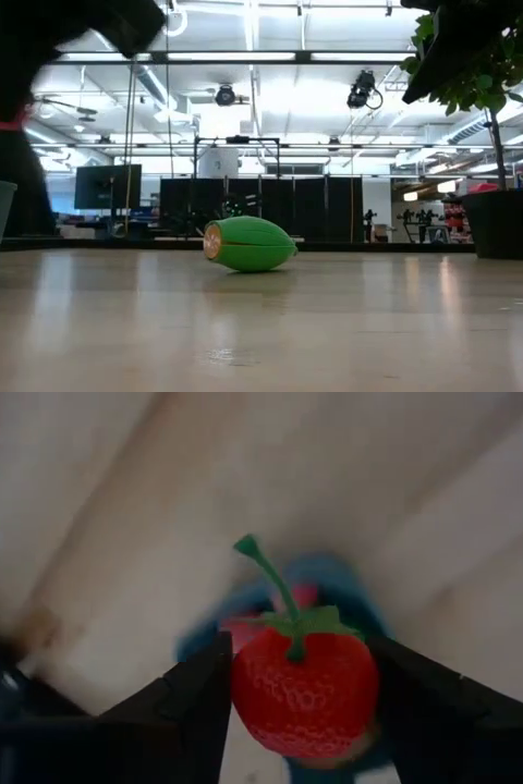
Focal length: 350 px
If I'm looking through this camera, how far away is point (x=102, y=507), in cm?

21.2

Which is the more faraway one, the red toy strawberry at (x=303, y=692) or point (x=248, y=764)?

point (x=248, y=764)

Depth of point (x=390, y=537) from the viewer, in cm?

19.1

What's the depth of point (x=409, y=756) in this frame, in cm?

7.8

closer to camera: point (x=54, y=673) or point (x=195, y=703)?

point (x=195, y=703)

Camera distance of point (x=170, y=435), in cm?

18.7

